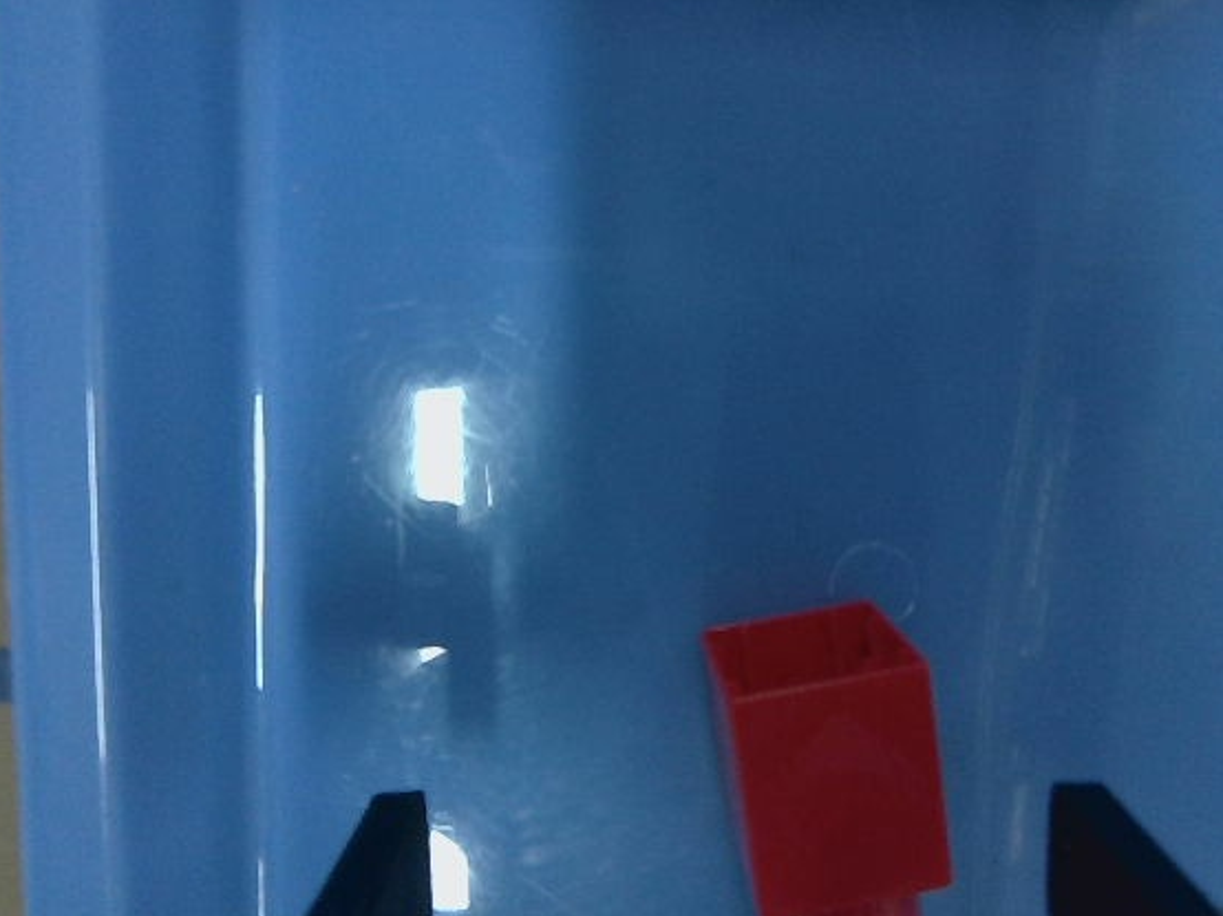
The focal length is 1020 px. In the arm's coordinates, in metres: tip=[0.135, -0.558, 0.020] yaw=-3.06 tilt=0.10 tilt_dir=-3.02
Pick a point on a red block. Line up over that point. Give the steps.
Red block: at (826, 687)
Going straight down, the gripper lands at: (732, 810)
Offset right in the image ≈ 0.013 m
Offset up in the image ≈ 0.022 m
Image right, in the arm's axes = (cos(yaw), sin(yaw)) = (cos(-3.06), sin(-3.06)) = (-0.997, -0.082)
Image up, in the arm's axes = (-sin(yaw), cos(yaw)) = (0.082, -0.997)
Move = offset right × image right + offset up × image up = 0.013 × (-0.997, -0.082) + 0.022 × (0.082, -0.997) = (-0.011, -0.023) m
Goal = tip + move = (0.135, -0.558) + (-0.011, -0.023) = (0.124, -0.581) m
Length of the move = √((-0.011)² + (-0.023)²) = 0.025 m
Lined up before moving (within 0.02 m)? 0.025 ≥ 0.02, so no
